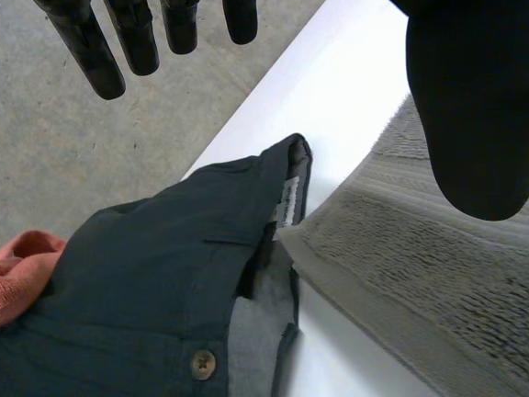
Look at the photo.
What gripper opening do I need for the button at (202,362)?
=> 16 mm
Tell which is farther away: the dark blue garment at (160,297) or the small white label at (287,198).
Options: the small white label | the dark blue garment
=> the small white label
